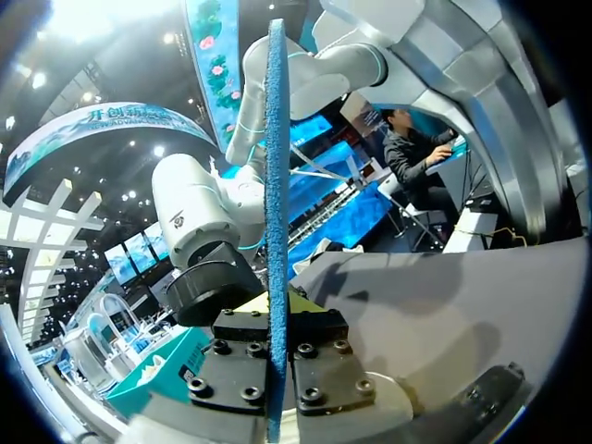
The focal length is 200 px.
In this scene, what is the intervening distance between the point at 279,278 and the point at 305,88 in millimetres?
327

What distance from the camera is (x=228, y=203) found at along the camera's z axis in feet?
0.933

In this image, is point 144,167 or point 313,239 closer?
point 313,239

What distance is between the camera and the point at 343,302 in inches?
16.57

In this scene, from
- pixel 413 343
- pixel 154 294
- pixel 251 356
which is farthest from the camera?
pixel 154 294

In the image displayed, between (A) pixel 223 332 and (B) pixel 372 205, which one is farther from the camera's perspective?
(B) pixel 372 205

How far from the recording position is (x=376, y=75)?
332mm

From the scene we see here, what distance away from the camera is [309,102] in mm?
306

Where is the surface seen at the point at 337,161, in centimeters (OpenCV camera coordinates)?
(62.2, -78.2, 242.2)

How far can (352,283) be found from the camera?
18.57 inches

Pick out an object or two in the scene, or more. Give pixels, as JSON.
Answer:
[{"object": "insole", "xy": [276, 166]}]

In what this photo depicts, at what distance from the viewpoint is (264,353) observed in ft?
0.213

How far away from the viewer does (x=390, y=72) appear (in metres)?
0.322

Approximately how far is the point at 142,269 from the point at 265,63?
7309mm

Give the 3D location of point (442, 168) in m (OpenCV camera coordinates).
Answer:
(0.802, -0.275, 0.766)

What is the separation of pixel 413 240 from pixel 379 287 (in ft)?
5.817

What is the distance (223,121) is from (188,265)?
17.087ft

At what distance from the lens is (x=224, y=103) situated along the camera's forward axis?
12.963ft
